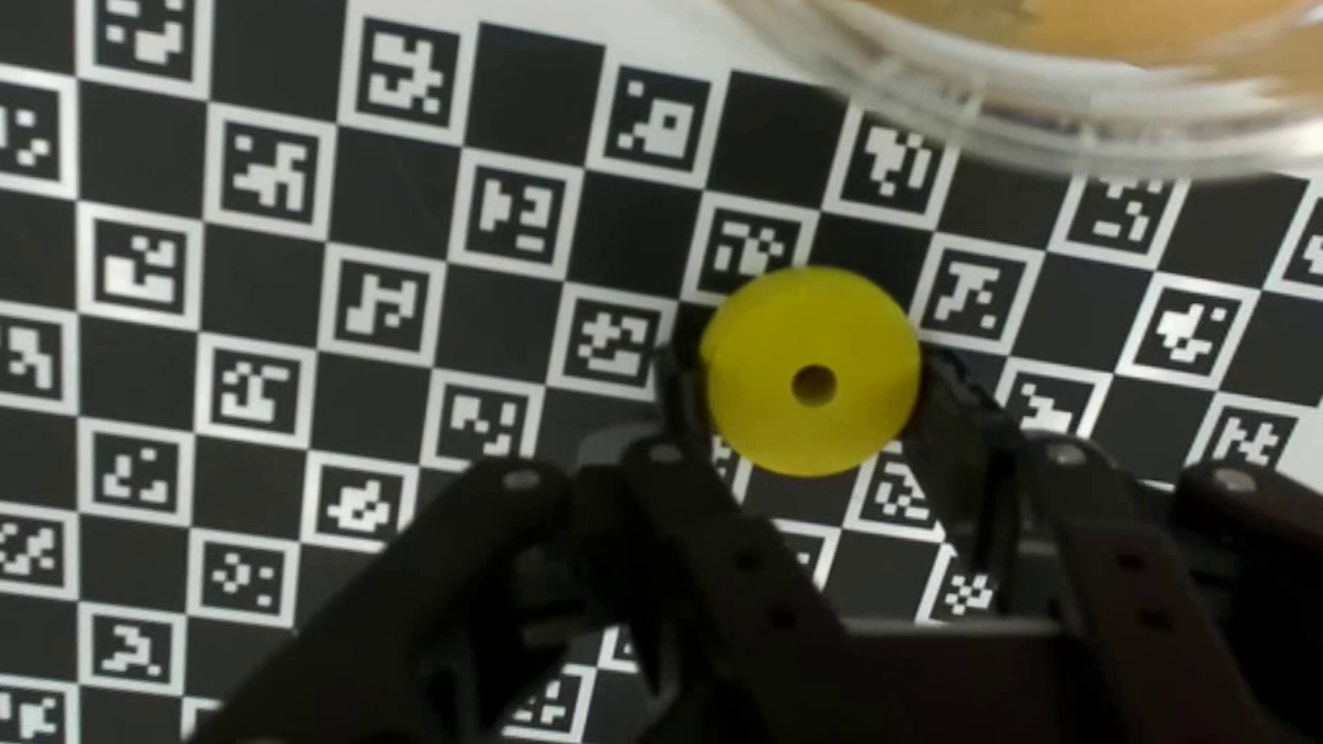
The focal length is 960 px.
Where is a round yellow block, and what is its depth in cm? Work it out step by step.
Position in the image: (807, 341)
Opposite edges: (798, 269), (826, 473)
Apparent size = √((826 − 798)² + (473 − 269)²) = 206 px
True size ≈ 3.5 cm
Distance = focal length × true size ÷ apparent size = 960 × 3.5 ÷ 206 = 16.3 cm
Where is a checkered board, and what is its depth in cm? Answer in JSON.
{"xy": [282, 188], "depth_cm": 15.7}
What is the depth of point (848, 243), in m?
0.162
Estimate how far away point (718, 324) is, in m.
0.160
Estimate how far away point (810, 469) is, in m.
0.163
